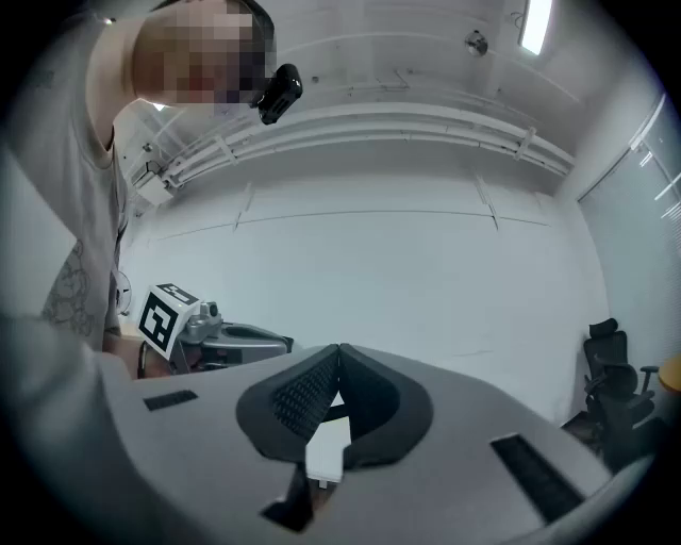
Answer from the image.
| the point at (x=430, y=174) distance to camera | 121 cm |
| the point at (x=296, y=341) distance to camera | 97 cm |
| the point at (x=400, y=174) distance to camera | 124 cm |
